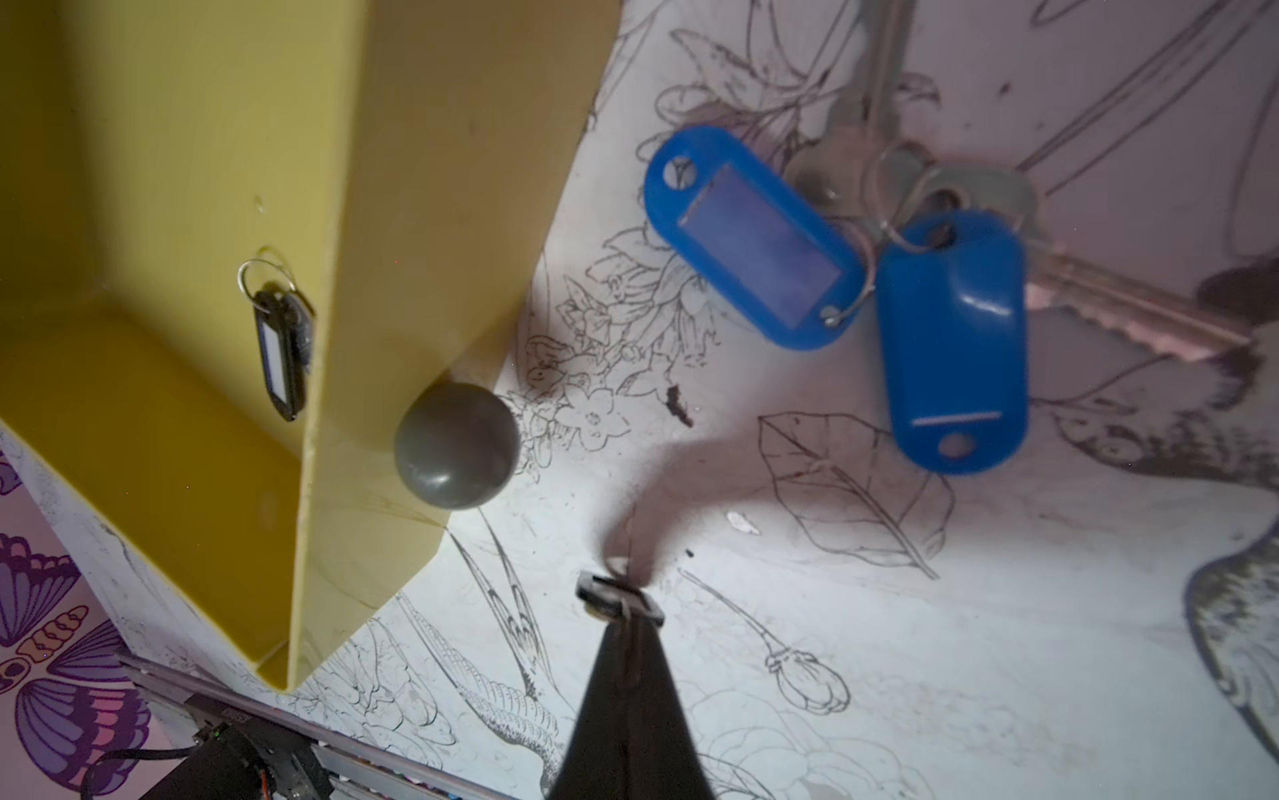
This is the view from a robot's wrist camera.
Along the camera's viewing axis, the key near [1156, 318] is 7.3 cm out.
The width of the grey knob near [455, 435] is 2.7 cm.
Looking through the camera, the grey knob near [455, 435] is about 10.0 cm away.
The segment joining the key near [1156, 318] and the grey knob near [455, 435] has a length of 12.9 cm.
